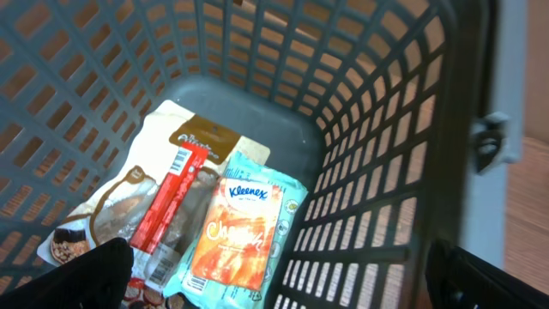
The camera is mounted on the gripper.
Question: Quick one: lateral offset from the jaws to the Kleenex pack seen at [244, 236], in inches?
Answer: 0.8 in left.

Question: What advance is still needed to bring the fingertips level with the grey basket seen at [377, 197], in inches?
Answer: 3.4 in.

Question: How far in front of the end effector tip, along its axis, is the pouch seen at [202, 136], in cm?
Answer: 25.3 cm.

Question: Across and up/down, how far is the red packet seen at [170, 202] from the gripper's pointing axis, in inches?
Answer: 4.4 in left / 4.0 in down.

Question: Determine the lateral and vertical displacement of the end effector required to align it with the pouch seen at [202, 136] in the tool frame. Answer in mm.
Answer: 92 mm left / 61 mm down.

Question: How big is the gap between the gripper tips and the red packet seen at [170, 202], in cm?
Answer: 22.8 cm.

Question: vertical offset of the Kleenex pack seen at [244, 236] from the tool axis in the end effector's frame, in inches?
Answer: 2.8 in down.

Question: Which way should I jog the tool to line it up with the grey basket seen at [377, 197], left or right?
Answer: Right.

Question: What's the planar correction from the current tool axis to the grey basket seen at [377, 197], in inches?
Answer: 2.7 in right / 1.5 in down.

